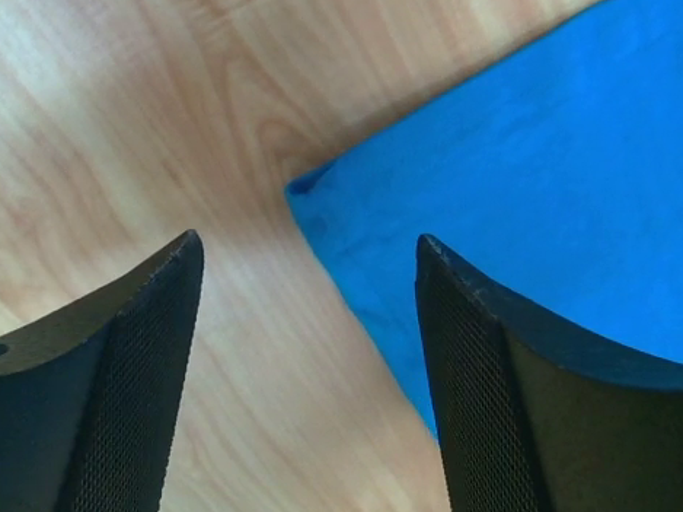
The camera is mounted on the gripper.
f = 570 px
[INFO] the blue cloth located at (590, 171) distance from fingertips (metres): 0.11
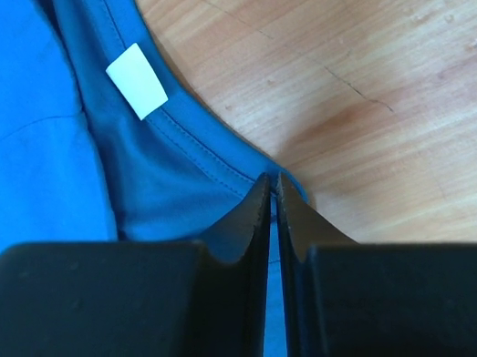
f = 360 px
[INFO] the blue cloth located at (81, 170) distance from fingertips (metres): 0.09
